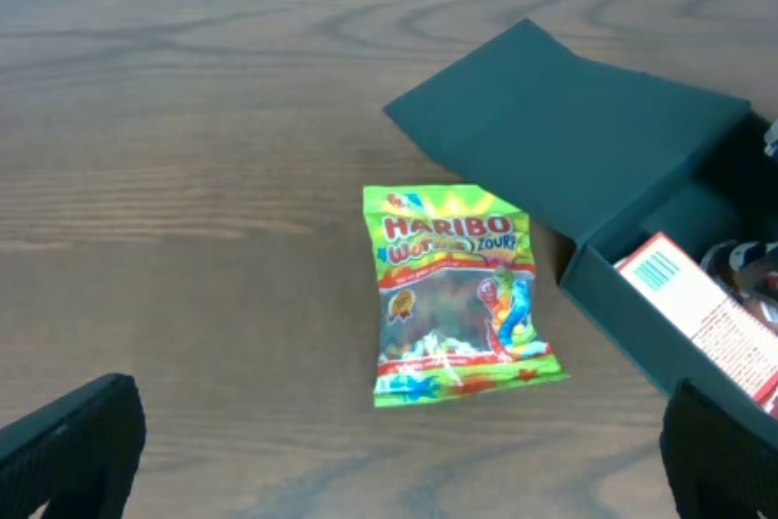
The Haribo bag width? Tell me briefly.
Best guess: 0.121 metres.
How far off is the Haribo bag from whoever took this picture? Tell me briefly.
About 0.414 metres from the camera.
